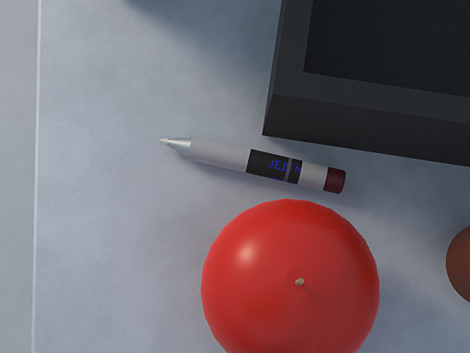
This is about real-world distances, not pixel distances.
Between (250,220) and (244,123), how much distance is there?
0.281 feet

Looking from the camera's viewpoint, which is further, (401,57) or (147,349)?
(401,57)

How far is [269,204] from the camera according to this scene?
375 mm

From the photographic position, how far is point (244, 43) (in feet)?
1.460

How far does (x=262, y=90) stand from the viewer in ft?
1.445

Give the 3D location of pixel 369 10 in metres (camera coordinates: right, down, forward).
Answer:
(0.072, -0.089, 0.448)

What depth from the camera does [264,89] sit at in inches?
17.34

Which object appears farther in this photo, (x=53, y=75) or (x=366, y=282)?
(x=53, y=75)

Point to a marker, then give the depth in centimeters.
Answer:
[259, 163], 42.0 centimeters

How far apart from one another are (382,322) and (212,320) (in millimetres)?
100

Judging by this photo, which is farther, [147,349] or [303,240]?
[147,349]

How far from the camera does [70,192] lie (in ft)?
1.400

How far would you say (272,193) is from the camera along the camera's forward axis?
1.410ft

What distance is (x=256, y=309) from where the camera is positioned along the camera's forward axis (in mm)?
347

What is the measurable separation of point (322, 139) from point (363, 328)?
10.7 centimetres

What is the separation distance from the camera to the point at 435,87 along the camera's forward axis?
1.445 feet

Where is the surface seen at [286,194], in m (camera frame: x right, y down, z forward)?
(0.026, 0.009, 0.430)

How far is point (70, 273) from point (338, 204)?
14.1cm
